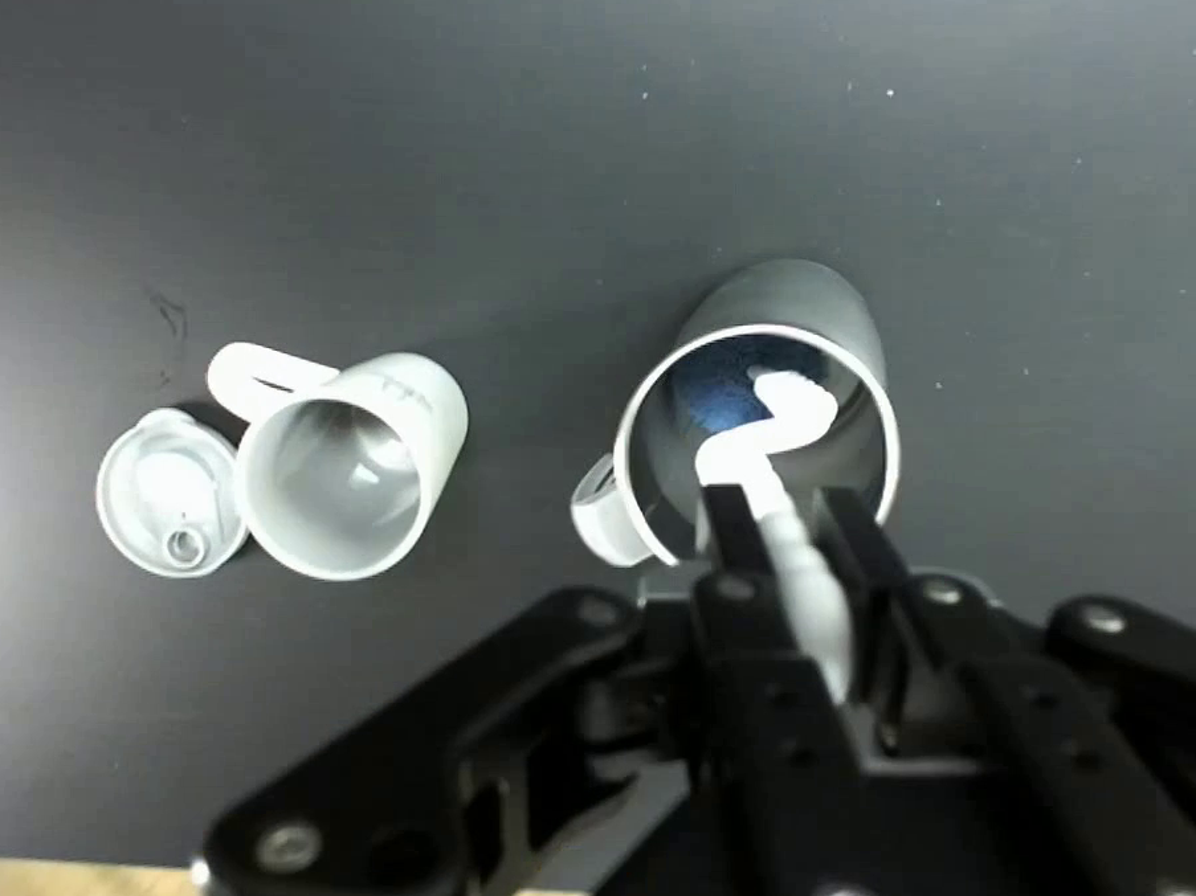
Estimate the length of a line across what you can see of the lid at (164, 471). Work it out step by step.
Physical span ≈ 9.5 cm
Edge pixels: (154, 410), (182, 576)
Apparent span = sqrt((182 - 154)^2 + (576 - 410)^2) = 168 px
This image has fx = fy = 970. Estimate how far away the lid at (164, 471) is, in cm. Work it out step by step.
Distance from the camera = focal length * physical span / apparent span = 970 * 9.5 / 168 = 54.9 cm
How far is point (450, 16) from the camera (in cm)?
48.2
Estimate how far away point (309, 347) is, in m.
0.532
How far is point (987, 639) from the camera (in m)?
0.117
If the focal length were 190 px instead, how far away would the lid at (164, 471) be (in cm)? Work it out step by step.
Distance from the camera = focal length * physical span / apparent span = 190 * 9.5 / 168 = 10.7 cm
